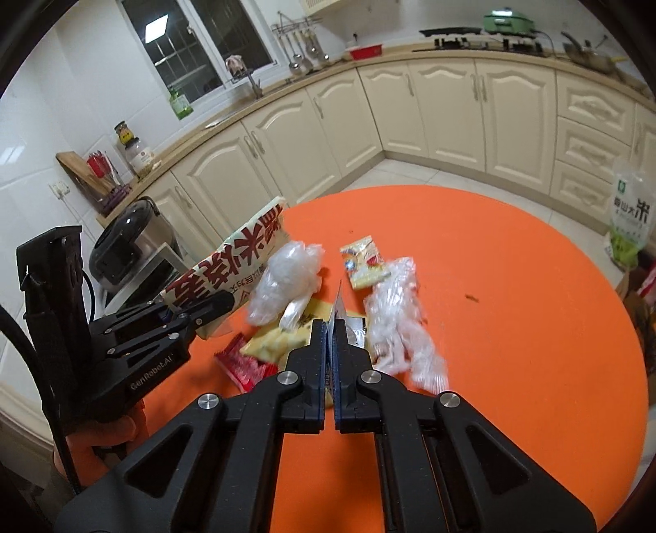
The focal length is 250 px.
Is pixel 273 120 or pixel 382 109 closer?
pixel 273 120

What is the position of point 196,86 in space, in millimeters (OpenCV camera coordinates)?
(-918, -1273, 1290)

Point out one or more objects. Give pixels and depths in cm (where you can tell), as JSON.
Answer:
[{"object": "yellow bag", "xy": [279, 340], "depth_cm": 18.0}, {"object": "crumpled clear plastic bag", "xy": [283, 279]}, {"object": "thin silver-and-white wrapper", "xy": [338, 304]}, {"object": "round orange table", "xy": [513, 312], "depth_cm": 14.7}, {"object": "red wrapper", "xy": [242, 365], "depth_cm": 18.9}, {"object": "dark rice cooker", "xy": [123, 234], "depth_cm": 49.8}]

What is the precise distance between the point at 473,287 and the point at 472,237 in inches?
2.18

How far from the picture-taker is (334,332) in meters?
0.114

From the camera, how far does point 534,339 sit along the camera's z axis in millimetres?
127

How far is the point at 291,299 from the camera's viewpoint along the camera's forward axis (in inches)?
7.78

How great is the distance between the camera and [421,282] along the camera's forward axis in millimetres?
196

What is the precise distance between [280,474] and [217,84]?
205.7 centimetres

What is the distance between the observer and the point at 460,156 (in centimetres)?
122.0

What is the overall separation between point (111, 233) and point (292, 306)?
0.624 metres

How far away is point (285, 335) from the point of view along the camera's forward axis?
0.181m

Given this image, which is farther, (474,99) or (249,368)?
(474,99)

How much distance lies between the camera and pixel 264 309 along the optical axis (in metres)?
0.193

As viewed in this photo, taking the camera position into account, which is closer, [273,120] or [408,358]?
[408,358]

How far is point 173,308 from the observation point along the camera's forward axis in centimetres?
15.7

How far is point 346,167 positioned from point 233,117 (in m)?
0.814

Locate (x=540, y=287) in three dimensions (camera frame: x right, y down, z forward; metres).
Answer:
(0.172, 0.018, 0.147)
